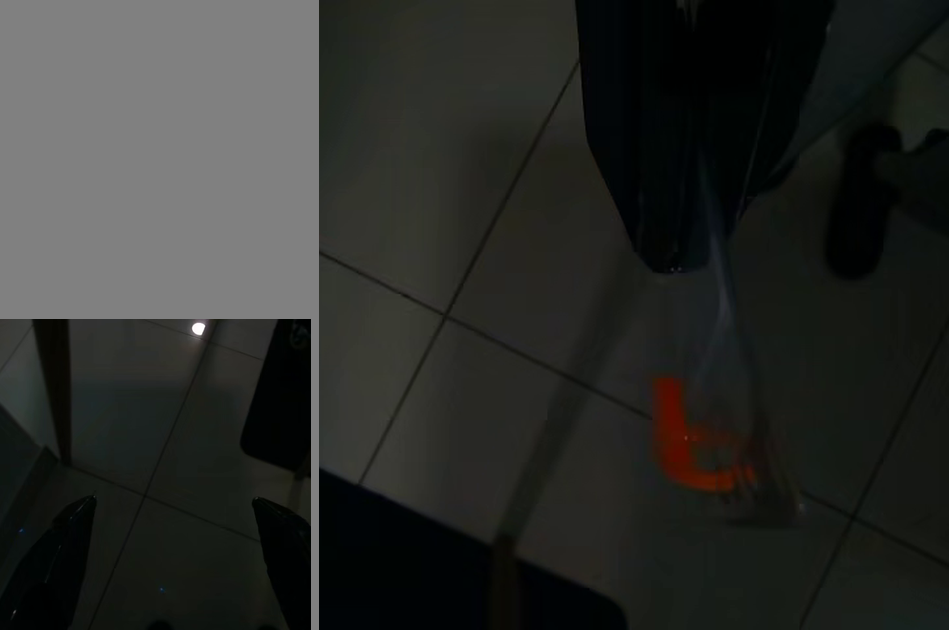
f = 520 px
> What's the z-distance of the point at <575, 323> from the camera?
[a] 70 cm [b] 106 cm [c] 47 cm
a
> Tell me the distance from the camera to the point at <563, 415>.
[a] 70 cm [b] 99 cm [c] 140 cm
a
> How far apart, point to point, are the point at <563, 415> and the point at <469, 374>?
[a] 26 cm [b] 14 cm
b
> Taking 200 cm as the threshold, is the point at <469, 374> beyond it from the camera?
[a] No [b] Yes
a
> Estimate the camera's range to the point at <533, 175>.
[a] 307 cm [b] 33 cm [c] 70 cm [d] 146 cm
c
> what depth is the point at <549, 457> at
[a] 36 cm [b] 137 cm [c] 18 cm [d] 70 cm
d
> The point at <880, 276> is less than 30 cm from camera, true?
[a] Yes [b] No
b
